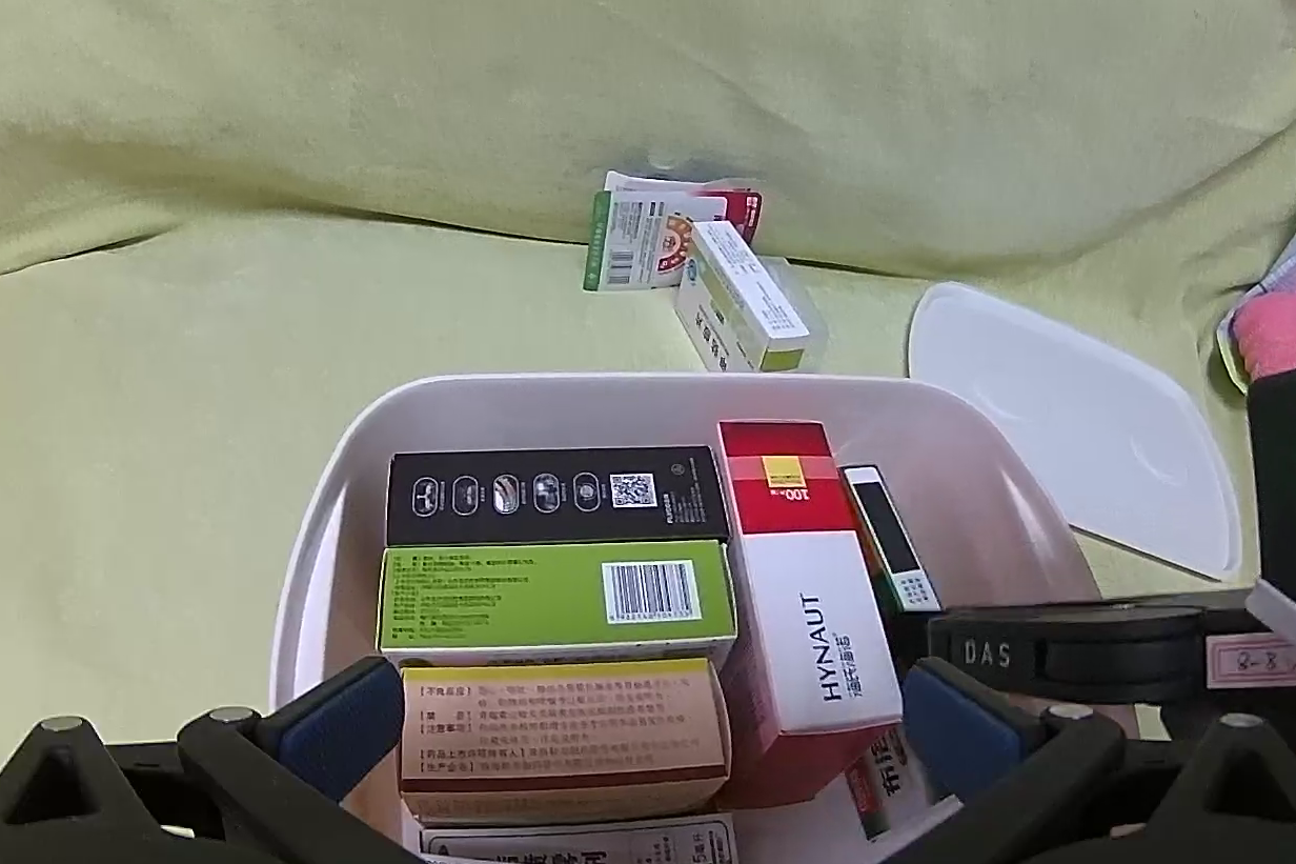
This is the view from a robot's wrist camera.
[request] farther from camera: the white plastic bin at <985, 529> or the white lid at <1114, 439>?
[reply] white lid
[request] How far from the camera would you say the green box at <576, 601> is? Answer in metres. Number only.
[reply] 0.261
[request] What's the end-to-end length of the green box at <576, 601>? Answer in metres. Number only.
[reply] 0.120
